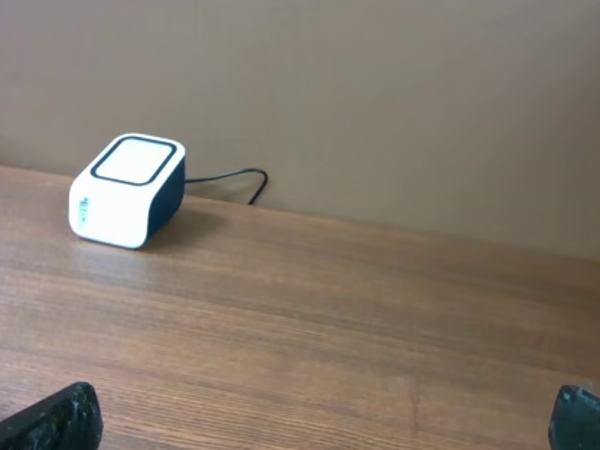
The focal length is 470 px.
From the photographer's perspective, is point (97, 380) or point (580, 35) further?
point (580, 35)

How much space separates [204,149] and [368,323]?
33.7 cm

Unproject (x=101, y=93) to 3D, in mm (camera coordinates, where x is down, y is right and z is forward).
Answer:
(-170, -254, 618)

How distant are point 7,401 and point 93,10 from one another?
18.27 inches

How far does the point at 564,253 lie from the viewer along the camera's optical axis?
0.625 metres

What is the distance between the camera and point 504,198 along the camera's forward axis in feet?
1.983

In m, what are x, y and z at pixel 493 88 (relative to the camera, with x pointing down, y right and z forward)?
(-0.164, 0.234, 0.552)

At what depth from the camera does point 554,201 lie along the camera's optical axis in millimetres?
596

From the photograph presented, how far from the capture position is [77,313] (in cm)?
39.5

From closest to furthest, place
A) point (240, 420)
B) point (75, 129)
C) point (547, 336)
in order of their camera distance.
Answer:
point (240, 420), point (547, 336), point (75, 129)

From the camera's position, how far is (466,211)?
0.619 meters

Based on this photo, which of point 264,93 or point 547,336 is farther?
point 264,93

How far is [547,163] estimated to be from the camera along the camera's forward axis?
0.579 metres

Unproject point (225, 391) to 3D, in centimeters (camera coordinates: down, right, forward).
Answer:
(11.9, -5.3, 33.5)

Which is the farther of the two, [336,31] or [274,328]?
[336,31]

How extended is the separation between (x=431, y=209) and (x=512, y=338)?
0.232 metres

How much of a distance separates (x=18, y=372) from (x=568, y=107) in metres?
0.615

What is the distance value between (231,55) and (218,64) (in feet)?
0.065

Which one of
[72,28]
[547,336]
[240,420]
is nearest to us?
[240,420]

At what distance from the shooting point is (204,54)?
0.581 m

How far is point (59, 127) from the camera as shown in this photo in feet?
2.120

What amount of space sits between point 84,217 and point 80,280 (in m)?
0.085

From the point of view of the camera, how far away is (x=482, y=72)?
54.6cm
